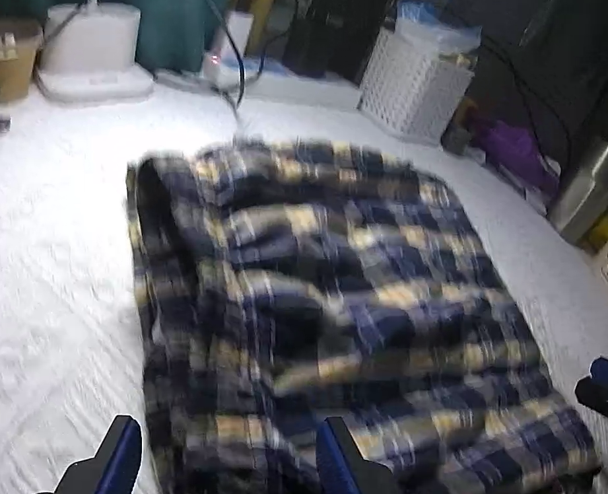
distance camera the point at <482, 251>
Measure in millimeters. 273 millimeters
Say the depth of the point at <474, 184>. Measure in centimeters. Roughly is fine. 45 centimeters
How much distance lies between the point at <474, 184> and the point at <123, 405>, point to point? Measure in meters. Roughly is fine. 0.44 meters
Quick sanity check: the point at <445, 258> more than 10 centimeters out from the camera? Yes
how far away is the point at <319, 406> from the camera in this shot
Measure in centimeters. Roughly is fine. 13 centimeters
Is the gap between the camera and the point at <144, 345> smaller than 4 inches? No
